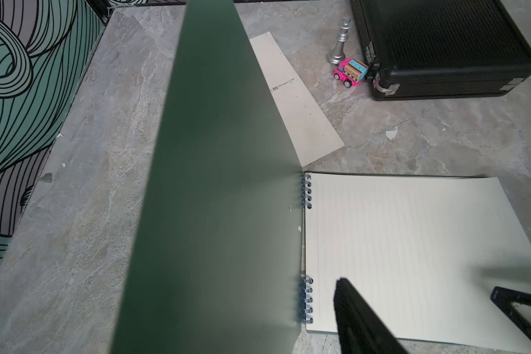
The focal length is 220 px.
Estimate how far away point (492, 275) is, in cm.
26.1
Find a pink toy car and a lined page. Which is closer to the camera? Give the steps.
Pink toy car: pixel (351, 70), depth ≈ 35.4 cm
Lined page: pixel (423, 240), depth ≈ 28.0 cm
Compare the depths: 28.0 < 35.4
Closer: lined page
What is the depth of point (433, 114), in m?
0.35
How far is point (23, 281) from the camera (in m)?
0.29
